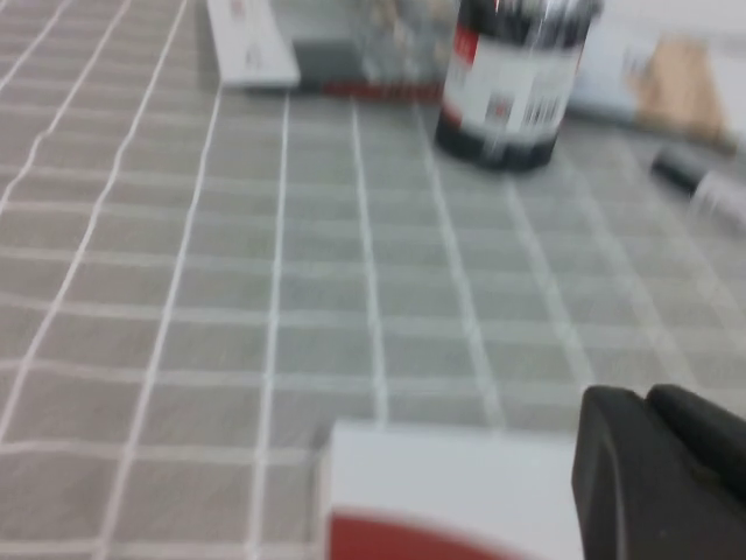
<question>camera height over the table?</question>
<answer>around 22.3 cm</answer>
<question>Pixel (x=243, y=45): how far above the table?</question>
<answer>around 2.1 cm</answer>
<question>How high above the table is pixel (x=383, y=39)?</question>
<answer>around 2.4 cm</answer>
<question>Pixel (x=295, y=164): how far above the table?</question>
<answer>around 0.0 cm</answer>
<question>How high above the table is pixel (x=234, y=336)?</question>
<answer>around 0.0 cm</answer>
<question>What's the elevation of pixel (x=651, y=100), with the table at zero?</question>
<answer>around 2.1 cm</answer>
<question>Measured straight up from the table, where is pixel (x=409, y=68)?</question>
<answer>around 2.5 cm</answer>
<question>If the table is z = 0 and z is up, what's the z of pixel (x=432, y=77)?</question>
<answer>around 2.4 cm</answer>
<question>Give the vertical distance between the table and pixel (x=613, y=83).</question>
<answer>around 2.2 cm</answer>
